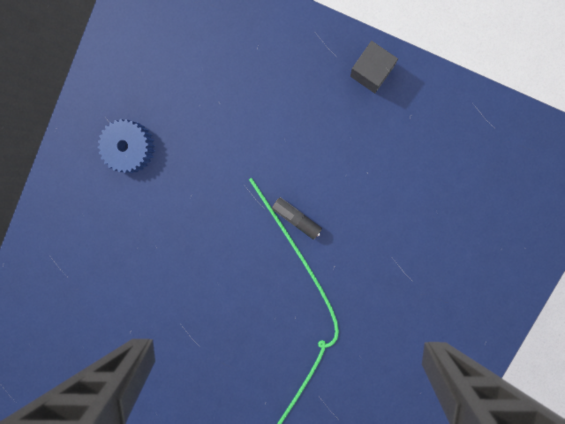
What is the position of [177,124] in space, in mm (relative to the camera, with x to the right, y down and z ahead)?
(-104, -87, 390)

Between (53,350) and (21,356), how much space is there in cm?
3.9

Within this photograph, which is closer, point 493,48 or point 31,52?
point 31,52

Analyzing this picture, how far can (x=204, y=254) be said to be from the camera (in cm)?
39.7

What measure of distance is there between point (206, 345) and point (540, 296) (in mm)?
323

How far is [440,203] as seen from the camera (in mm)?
366

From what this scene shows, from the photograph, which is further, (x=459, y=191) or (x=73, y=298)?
(x=73, y=298)

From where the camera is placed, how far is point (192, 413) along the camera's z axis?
16.22 inches

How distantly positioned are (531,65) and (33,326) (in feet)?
3.671

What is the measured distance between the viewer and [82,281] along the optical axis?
1.361 feet

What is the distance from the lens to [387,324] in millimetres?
381

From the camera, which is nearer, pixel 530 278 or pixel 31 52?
pixel 530 278

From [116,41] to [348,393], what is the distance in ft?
1.367

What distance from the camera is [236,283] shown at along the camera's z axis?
15.57 inches

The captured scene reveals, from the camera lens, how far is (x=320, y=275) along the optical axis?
15.15 inches

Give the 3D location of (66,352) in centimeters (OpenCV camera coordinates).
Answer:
(-23.1, 15.1, 42.4)

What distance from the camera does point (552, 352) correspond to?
0.995 m
